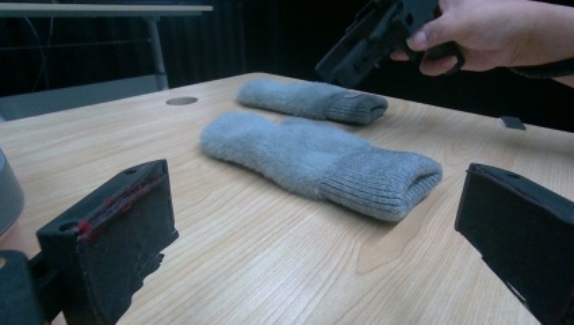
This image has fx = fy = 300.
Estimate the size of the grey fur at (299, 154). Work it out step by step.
True size ≈ 20.8 cm
Edges: (212, 124), (424, 197)
Apparent size = sqrt((424 - 212)^2 + (197 - 124)^2) = 224 px
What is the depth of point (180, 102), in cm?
47.2
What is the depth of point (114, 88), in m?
1.030
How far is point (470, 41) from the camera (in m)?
0.280
